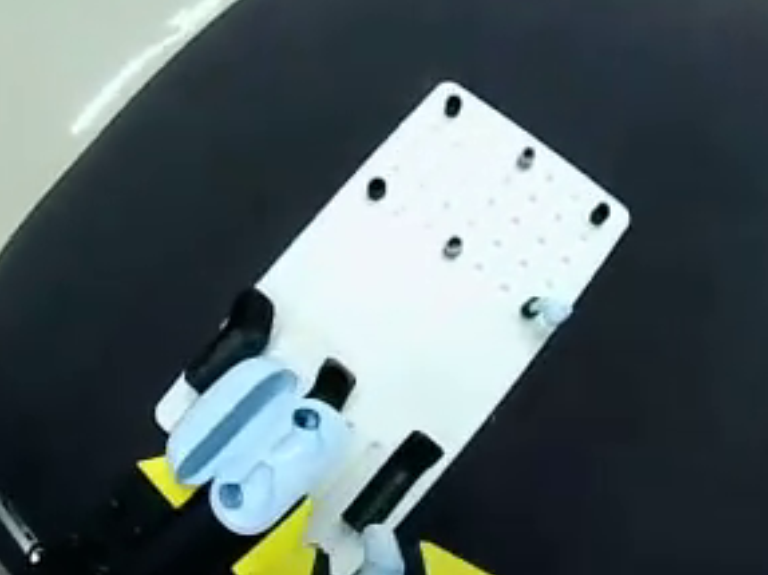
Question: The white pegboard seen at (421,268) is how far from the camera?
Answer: I'd say 34.0 centimeters.

